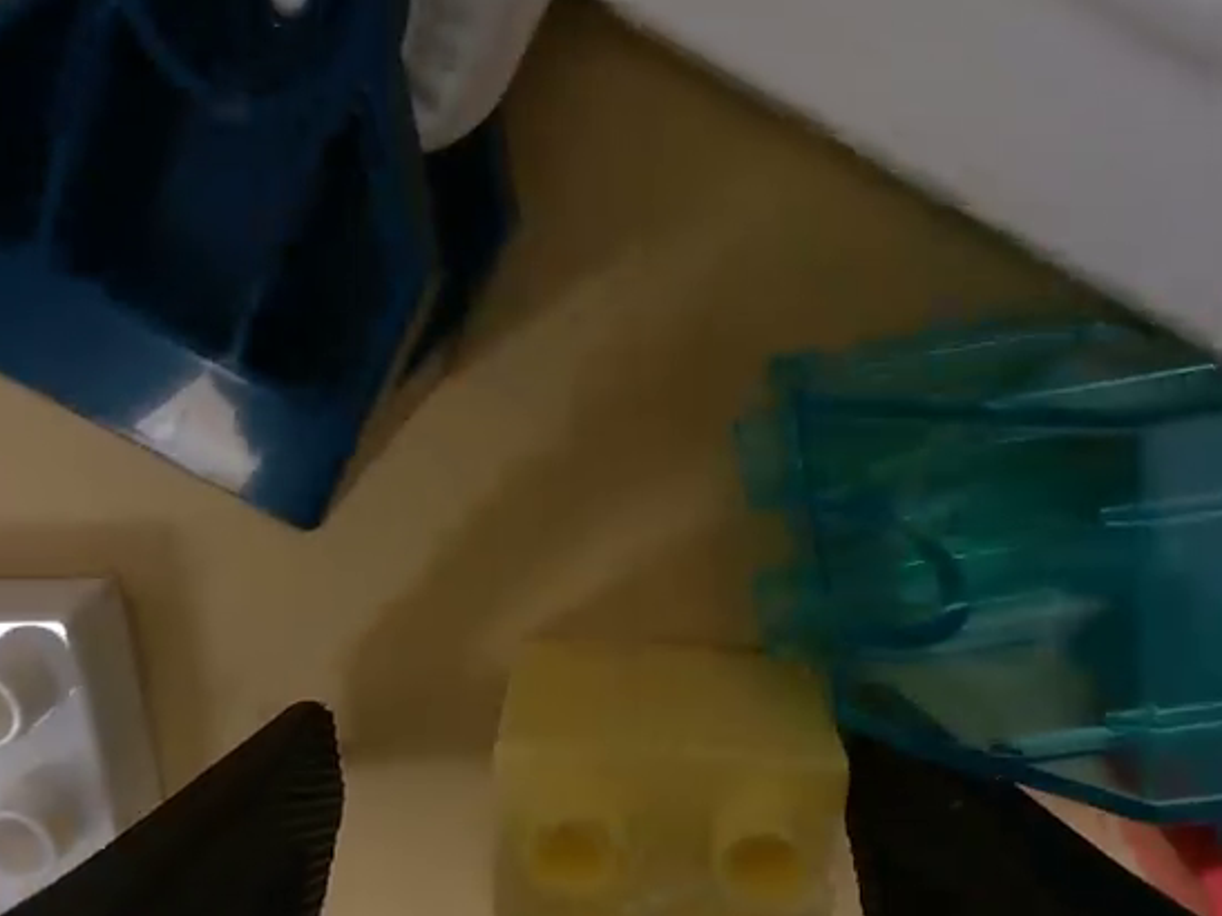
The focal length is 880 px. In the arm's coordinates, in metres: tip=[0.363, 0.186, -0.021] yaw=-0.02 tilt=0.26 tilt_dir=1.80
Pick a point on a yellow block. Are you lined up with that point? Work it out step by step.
Yellow block: at (671, 778)
Going straight down, the gripper lands at: (593, 744)
Offset right in the picture ≈ 0.008 m
Offset up in the picture ≈ 0.006 m, after correcting for the viewing angle (in raw pixels, the point is below the landing spot)
Picture right, in the arm's axes = (cos(yaw), sin(yaw)) = (cos(-0.02), sin(-0.02)) = (1.000, -0.020)
Picture up, in the arm's axes = (-sin(yaw), cos(yaw)) = (0.020, 1.000)
Move = offset right × picture right + offset up × picture up = 0.008 × (1.000, -0.020) + 0.006 × (0.020, 1.000) = (0.008, 0.006) m
Goal = tip + move = (0.363, 0.186) + (0.008, 0.006) = (0.371, 0.192) m
Distance to move = √(0.008² + 0.006²) = 0.010 m
Lined up (within 0.02 m)? 0.010 < 0.02, so yes
